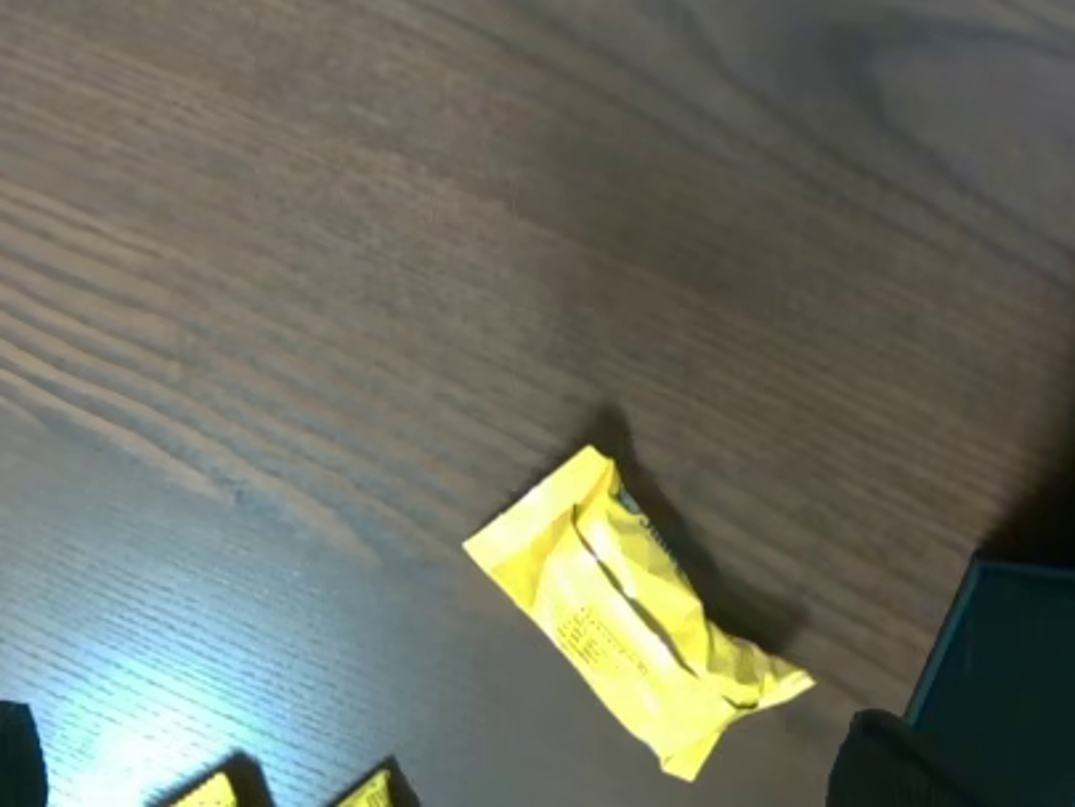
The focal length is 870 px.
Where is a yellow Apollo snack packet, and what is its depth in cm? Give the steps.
Position in the image: (569, 550)
Edge pixels: (525, 494), (734, 720)
Apparent size = sqrt((734 - 525)**2 + (720 - 494)**2) = 308 px
Physical size ~ 10.2 cm
Distance from the camera = focal length * physical size / apparent size = 870 * 10.2 / 308 = 28.8 cm
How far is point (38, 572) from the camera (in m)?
0.318
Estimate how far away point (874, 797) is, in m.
0.086
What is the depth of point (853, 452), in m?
0.324
